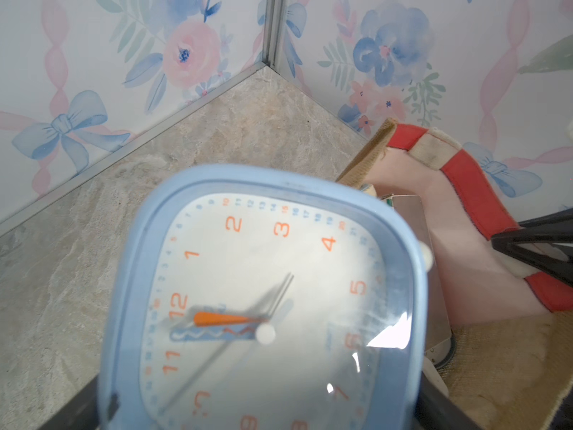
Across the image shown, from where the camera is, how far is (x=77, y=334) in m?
0.315

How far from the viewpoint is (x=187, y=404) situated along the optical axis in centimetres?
6.7

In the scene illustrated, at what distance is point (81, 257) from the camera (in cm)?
35.7

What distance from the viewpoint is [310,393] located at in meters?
0.073

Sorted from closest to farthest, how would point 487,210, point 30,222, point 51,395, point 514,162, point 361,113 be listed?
point 487,210, point 51,395, point 30,222, point 514,162, point 361,113

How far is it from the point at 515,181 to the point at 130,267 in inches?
26.12

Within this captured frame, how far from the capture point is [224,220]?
0.076m

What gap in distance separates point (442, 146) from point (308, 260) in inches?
10.40

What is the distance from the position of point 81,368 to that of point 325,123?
60.8 cm

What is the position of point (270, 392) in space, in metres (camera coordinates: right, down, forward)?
(-0.005, 0.050, 0.072)

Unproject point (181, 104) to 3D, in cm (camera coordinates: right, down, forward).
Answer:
(-24.1, -23.5, 53.3)

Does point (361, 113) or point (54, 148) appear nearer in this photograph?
point (54, 148)

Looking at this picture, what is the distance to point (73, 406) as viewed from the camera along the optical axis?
59 mm

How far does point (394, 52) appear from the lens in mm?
496

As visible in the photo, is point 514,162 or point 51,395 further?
point 514,162

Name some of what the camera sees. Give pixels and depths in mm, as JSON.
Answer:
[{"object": "light blue square alarm clock", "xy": [263, 297], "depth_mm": 75}]

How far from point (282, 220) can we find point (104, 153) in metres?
0.531

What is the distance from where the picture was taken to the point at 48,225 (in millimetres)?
367
